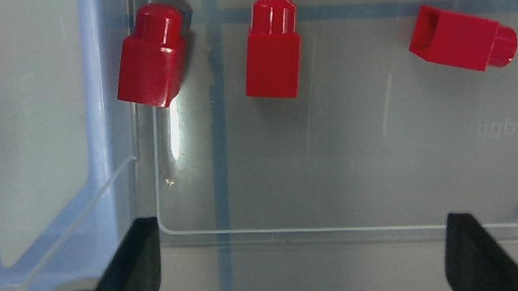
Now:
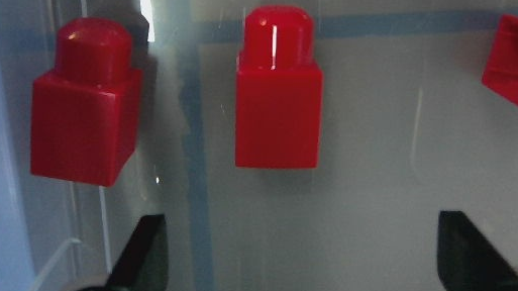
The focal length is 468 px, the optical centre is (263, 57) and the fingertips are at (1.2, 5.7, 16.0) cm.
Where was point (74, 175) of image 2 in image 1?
[143, 100]
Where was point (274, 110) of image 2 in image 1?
[270, 59]
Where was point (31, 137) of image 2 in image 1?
[119, 76]
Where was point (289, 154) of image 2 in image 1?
[279, 87]
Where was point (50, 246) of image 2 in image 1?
[120, 156]
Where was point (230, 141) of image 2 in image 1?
[241, 85]
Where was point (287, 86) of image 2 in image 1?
[278, 44]
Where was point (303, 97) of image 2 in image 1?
[288, 51]
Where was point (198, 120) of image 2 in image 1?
[220, 74]
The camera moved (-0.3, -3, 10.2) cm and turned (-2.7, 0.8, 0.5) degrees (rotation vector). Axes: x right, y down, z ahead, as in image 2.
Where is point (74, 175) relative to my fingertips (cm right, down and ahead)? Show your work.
Match in image 1: (143, 100)
Lens distortion: small
Corrected for the turn = (143, 100) rotated by (2.7, -0.8, -0.5) degrees = (137, 79)
Disparity in y = 79 - 175 = -96 px
Pixels from centre = 79 - 57 = 22 px
Depth = (focal length * move down - pixels from centre * move ahead) / disparity = (468 * (-3) - 22 * 10.2) / (-96) = (-1404 - 224.4) / (-96) = -1628.4 / (-96) = 17.0 cm
Right of the camera = (x - centre x) * depth / focal length = (74 - 263) * 17.0 / 468 = -6.9 cm
Down from the camera = (y - centre y) * depth / focal length = (175 - 57) * 17.0 / 468 = 4.3 cm
Offset = (right, down, depth) - fingertips = (-6.9, 4.3, 17.0) - (1.2, 5.7, 16.0) = (-8.1, -1.4, 1.0) cm
Between the fingers? no
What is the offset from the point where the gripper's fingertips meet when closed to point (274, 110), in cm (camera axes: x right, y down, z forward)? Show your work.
Match in image 1: (270, 59)
Lens distortion: small
Corrected for the turn = (270, 59) rotated by (2.7, -0.8, -0.5) degrees = (263, 37)
Disparity in y = 37 - 110 = -73 px
Pixels from centre = 37 - 57 = -20 px
Depth = (focal length * move down - pixels from centre * move ahead) / disparity = (468 * (-3) - (-20) * 10.2) / (-73) = (-1404 - (-204)) / (-73) = -1200 / (-73) = 16.4 cm
Right of the camera = (x - centre x) * depth / focal length = (274 - 263) * 16.4 / 468 = 0.4 cm
Down from the camera = (y - centre y) * depth / focal length = (110 - 57) * 16.4 / 468 = 1.9 cm
Offset = (right, down, depth) - fingertips = (0.4, 1.9, 16.4) - (1.2, 5.7, 16.0) = (-0.8, -3.8, 0.4) cm
Between the fingers? no
